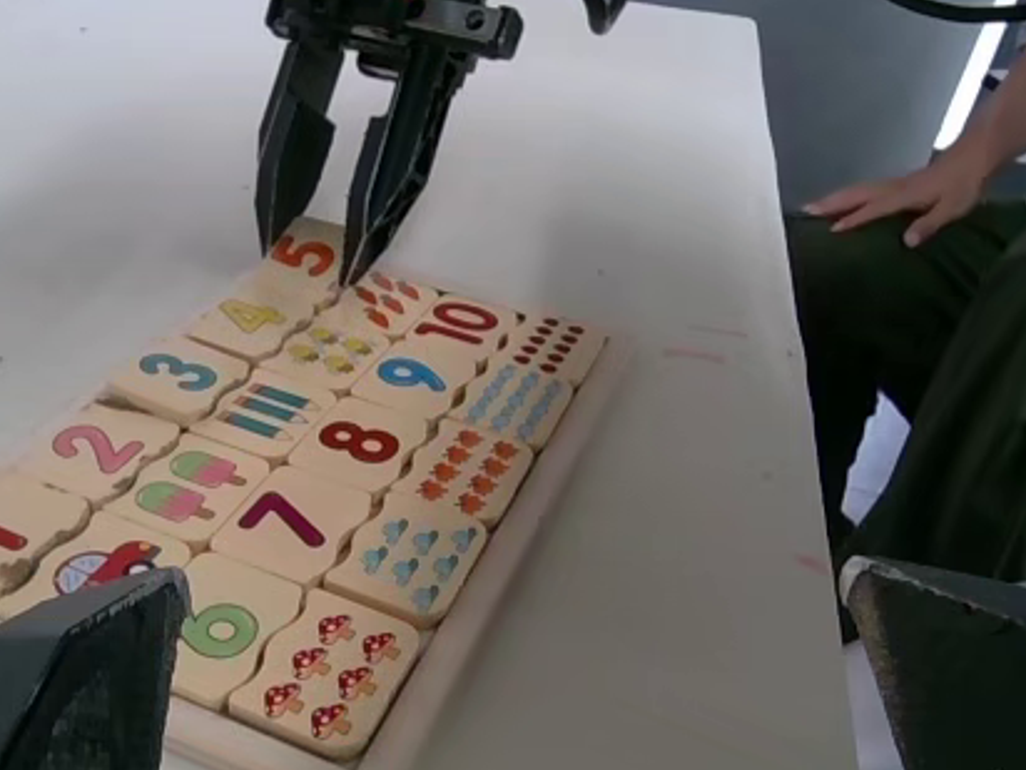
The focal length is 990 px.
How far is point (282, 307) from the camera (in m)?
0.308
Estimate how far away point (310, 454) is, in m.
0.252
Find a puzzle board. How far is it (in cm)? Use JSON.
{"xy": [347, 459], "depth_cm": 25.2}
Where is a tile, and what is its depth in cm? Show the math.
Position in the image: (332, 676)
Edge pixels: (270, 643), (386, 706)
Span in pixels = √((386 − 270)² + (706 − 643)²) = 132 px
Real span ≈ 2.8 cm
Distance from the camera = focal length × real span ÷ span in pixels = 990 × 2.8 ÷ 132 = 21.0 cm
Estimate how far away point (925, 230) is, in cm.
92.3
